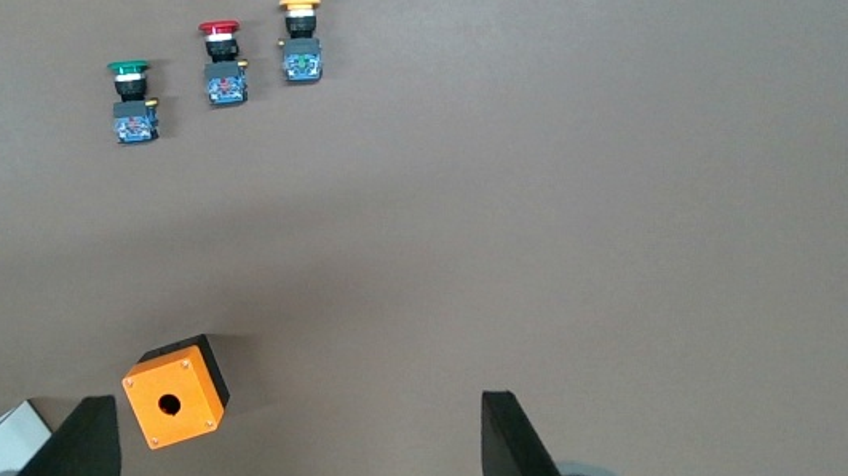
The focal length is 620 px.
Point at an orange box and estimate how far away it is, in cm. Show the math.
Location: (176, 393)
Opposite edges: (161, 353), (192, 438)
Size in pixels = sqrt((192 - 161)^2 + (438 - 353)^2) = 90 px
Physical size ≈ 8.8 cm
Distance = focal length * physical size / size in pixels = 620 * 8.8 / 90 = 60.6 cm
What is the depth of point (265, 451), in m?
0.67
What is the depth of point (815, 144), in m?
0.61
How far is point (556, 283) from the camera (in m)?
0.64
